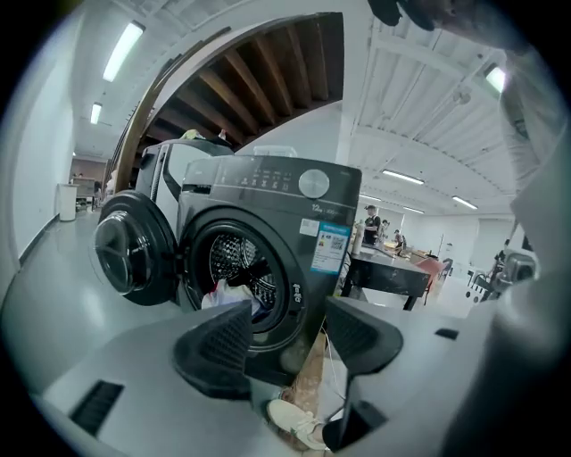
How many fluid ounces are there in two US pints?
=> There are 32 US fluid ounces in two US pints.
What depth would a depth sensor at the camera report for the spot at (310,270)? Measure in millimeters. Reply in plain English.
=> From where the picture was taken, the spot at (310,270) is about 295 mm away.
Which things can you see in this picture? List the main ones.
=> Washing machine, cloth, staircase, table, people, ceiling lights, gripper fingers
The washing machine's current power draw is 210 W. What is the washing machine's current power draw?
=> 210 W
From the camera's point of view, how much farther is the dark front-loader at (294,209) than the spot at (337,308)? Measure in millimeters. Reply in plain English.
=> The camera's distance to the dark front-loader at (294,209) is greater than its distance to the spot at (337,308) by 219 mm.
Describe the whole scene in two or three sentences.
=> A front-loading washing machine stands with its door open in a bright indoor space, with some cloth at the mouth of its drum. A staircase rises behind it, and people and tables can be seen further back on the right. Two black gripper fingers reach in from the bottom of the view.
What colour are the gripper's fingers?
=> The gripper's fingers are black.
